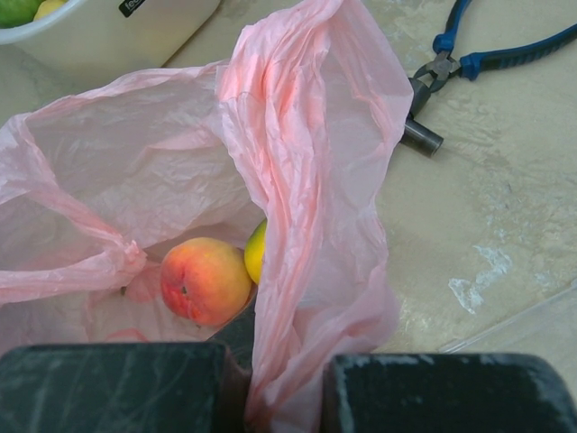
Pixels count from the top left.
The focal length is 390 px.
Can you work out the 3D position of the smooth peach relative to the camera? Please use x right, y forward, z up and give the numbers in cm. (-6.6, 31.5, -4.3)
